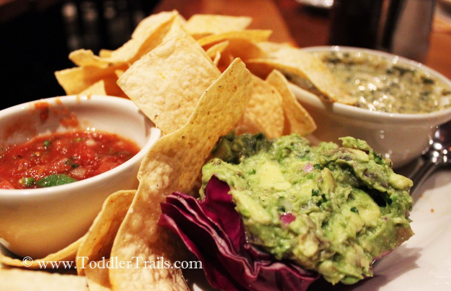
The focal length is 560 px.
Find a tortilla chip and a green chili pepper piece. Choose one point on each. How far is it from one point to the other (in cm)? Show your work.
Tortilla chip: pixel (299, 71), depth ≈ 32.6 cm
Green chili pepper piece: pixel (55, 180), depth ≈ 25.8 cm
Difference in the image plane ≈ 13.6 cm
Depth difference = 32.6 - 25.8 = 6.8 cm
Total distance = √(difference in the image plane² + depth difference²) = √(13.6² + 6.8²) = 15.2 cm
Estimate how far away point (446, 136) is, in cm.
35.8
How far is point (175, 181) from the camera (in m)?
0.264
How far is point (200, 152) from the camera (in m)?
0.275
